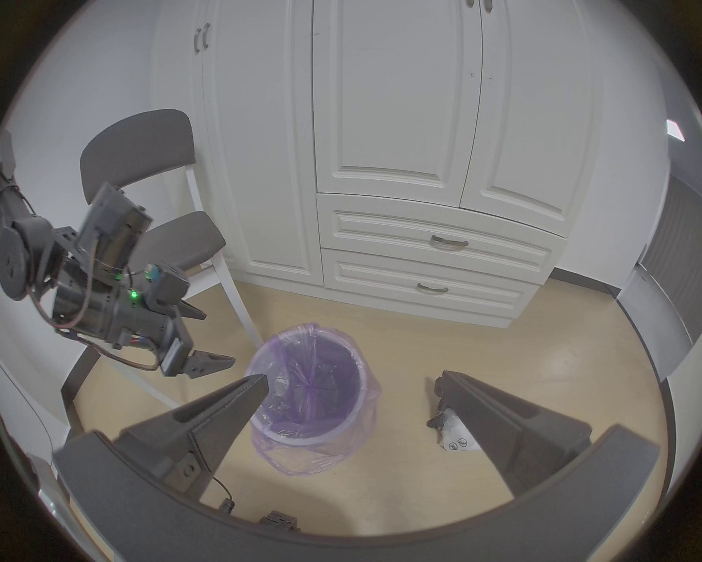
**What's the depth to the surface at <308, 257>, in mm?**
That's 677mm.

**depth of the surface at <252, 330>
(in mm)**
Looks like 474mm.

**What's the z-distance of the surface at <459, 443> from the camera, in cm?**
About 33.1cm.

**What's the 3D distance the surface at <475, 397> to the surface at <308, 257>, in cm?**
66.1cm or so.

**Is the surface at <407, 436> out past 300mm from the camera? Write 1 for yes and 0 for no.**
1

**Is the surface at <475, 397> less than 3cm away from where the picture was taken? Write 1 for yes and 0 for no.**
0

